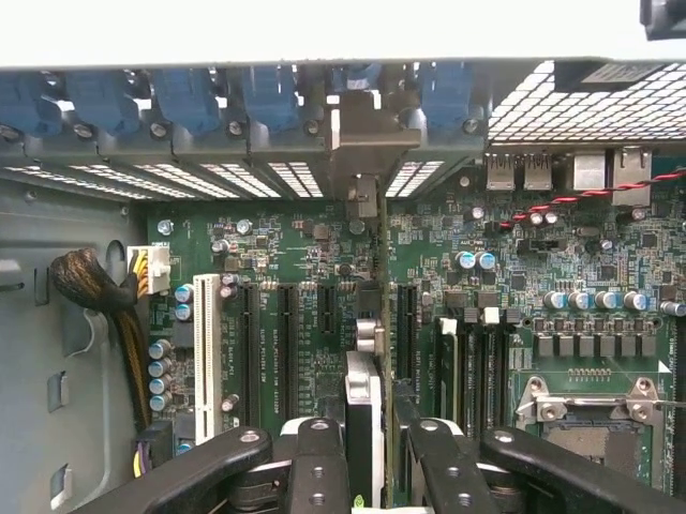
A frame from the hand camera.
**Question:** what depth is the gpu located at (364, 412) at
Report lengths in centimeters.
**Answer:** 13.1

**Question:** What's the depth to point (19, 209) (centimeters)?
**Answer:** 14.6

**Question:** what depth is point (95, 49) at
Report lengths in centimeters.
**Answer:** 6.9

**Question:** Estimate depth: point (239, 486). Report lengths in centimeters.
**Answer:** 9.3

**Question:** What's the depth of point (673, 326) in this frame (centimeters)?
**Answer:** 21.6

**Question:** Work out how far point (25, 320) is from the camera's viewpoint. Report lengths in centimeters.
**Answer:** 14.9

